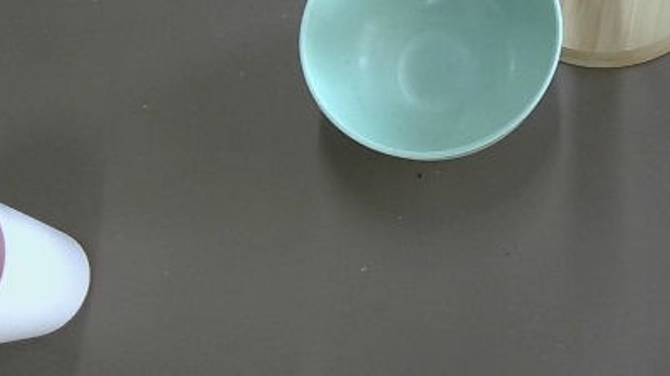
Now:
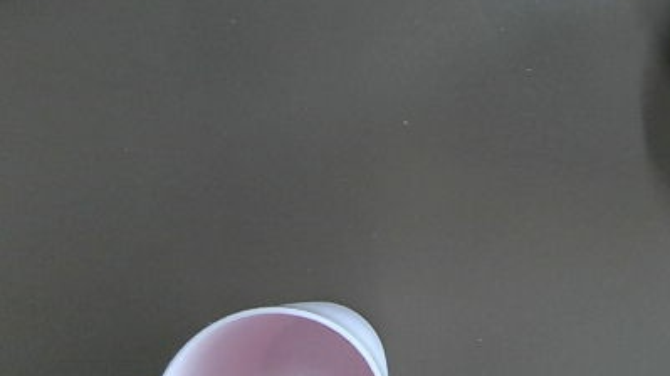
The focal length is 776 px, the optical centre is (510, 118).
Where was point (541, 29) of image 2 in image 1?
[257, 45]
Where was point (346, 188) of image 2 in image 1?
[93, 152]
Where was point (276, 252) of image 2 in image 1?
[34, 194]
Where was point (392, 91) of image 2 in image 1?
[140, 84]
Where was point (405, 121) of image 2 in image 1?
[145, 106]
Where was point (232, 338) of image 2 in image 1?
out of view
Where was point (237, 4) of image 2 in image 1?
[49, 19]
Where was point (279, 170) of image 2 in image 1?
[50, 135]
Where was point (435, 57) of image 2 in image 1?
[176, 62]
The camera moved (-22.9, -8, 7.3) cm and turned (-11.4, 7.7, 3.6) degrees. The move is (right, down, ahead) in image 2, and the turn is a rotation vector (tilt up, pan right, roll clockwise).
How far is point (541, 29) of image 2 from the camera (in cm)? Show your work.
In image 1: (257, 45)
Lens distortion: small
Without the rotation = (257, 45) rotated by (11.4, -7.7, -3.6) degrees = (113, -104)
Shift in x = 113 − 541 = -428 px
Pixels from centre = 113 − 510 = -397 px
Depth = (focal length × move right − pixels from centre × move ahead) ÷ shift = (776 × (-22.9) − (-397) × 7.3) ÷ (-428) = (-17770.4 − (-2898.1)) ÷ (-428) = -14872.3 ÷ (-428) = 34.7 cm
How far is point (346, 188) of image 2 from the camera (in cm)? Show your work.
In image 1: (93, 152)
Lens distortion: small
Without the rotation = (93, 152) rotated by (11.4, -7.7, -3.6) degrees = (-59, 25)
Shift in x = -59 − 346 = -405 px
Pixels from centre = -59 − 510 = -569 px
Depth = (focal length × move right − pixels from centre × move ahead) ÷ shift = (776 × (-22.9) − (-569) × 7.3) ÷ (-405) = (-17770.4 − (-4153.7)) ÷ (-405) = -13616.7 ÷ (-405) = 33.6 cm
